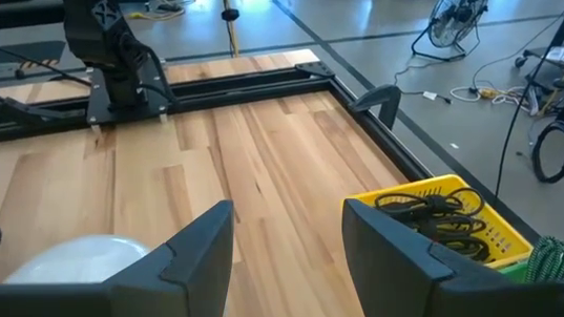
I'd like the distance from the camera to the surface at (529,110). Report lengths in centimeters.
218.7 centimeters.
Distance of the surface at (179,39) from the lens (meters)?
2.883 meters.
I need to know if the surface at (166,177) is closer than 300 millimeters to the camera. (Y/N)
N.
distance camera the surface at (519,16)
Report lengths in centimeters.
348.1 centimeters.
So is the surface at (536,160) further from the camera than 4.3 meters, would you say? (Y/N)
N.
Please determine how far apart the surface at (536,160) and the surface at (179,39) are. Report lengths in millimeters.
2639 millimeters.
